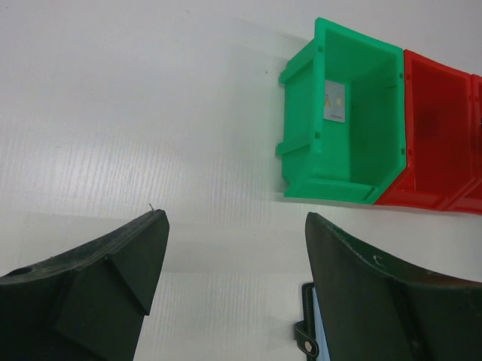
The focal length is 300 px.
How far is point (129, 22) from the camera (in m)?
0.30
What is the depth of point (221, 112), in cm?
32.5
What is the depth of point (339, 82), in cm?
38.8
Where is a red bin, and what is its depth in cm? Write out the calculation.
Pixel: (440, 171)
Opposite edges: (423, 208), (449, 67)
Span in pixels = √((449 − 423)² + (208 − 67)²) = 143 px
Physical span ≈ 17.8 cm
Depth = focal length × physical span / span in pixels = 300 × 17.8 / 143 = 37.3 cm
